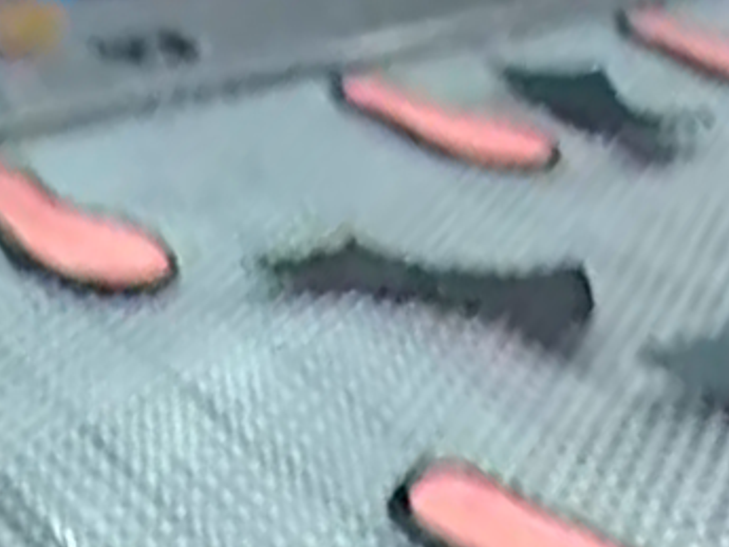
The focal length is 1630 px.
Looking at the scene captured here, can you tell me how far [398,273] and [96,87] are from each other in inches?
15.15

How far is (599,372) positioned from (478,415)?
0.085m

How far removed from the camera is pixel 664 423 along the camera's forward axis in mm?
865

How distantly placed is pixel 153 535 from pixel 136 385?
14.3 centimetres

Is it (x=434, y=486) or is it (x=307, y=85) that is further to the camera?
(x=307, y=85)

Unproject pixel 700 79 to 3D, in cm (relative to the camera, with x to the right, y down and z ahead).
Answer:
(29.8, -17.2, 143.0)

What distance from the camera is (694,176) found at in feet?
3.903

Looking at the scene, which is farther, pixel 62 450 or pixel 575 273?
pixel 575 273

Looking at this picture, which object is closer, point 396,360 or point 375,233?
point 396,360

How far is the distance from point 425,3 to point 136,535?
1042mm

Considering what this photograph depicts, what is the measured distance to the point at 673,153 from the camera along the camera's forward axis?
4.026ft

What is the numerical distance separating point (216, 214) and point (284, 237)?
5.1 cm

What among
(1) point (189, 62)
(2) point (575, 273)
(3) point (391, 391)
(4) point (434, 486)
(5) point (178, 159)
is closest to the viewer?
(4) point (434, 486)

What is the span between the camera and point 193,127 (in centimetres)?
123.3

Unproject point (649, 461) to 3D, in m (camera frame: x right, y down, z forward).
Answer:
(0.147, 0.096, 0.840)

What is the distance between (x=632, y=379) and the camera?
90.0 cm

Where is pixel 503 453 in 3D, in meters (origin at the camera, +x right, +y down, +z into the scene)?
(0.073, 0.093, 0.851)

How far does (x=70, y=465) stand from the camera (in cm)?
82.4

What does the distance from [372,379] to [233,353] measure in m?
0.085

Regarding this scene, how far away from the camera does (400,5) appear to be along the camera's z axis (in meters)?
1.742

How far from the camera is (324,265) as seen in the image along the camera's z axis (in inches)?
42.14

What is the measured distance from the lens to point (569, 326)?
3.144ft

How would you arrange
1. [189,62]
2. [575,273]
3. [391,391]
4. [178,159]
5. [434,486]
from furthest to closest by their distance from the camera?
1. [189,62]
2. [178,159]
3. [575,273]
4. [391,391]
5. [434,486]
